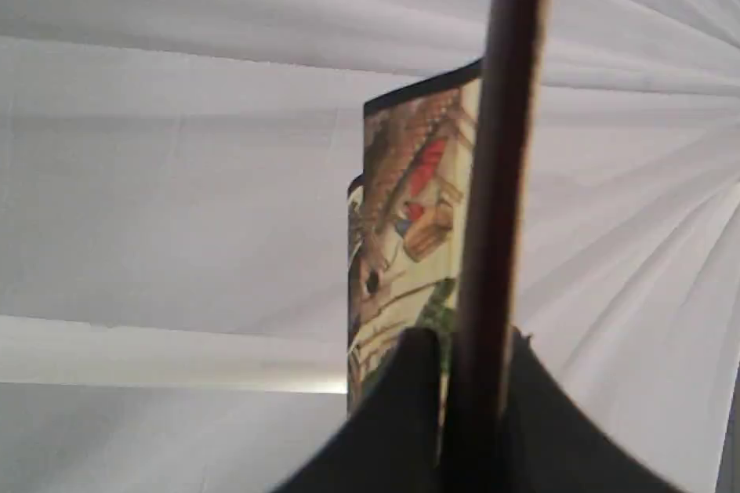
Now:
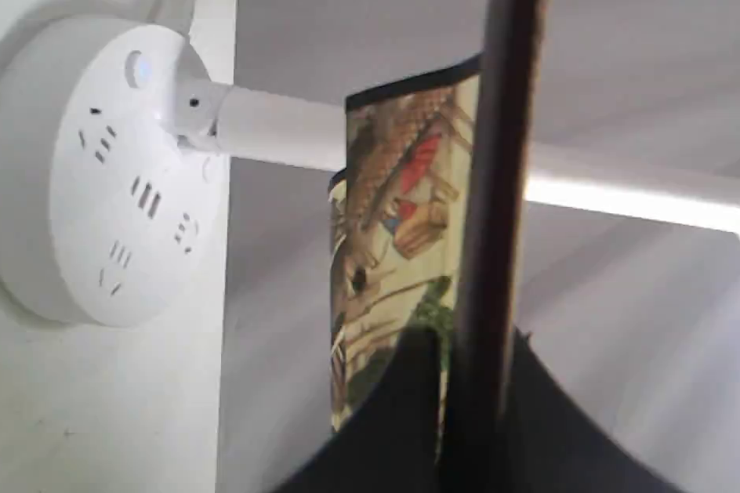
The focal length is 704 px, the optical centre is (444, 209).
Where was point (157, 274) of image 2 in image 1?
out of view
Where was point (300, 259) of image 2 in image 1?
[107, 433]
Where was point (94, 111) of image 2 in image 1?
out of view
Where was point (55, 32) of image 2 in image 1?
out of view
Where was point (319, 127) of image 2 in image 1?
[40, 347]
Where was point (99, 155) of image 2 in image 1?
out of view
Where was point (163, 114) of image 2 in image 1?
out of view
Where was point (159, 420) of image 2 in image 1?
out of view
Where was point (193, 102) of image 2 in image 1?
out of view
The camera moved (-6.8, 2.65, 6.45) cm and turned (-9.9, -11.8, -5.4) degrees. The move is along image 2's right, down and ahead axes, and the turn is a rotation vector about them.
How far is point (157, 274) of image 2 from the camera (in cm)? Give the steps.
Same point in image 1: out of view, so can't triangulate
Depth ≈ 34.5 cm
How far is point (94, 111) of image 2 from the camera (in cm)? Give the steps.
Same point in image 1: out of view, so can't triangulate
Depth ≈ 28.3 cm
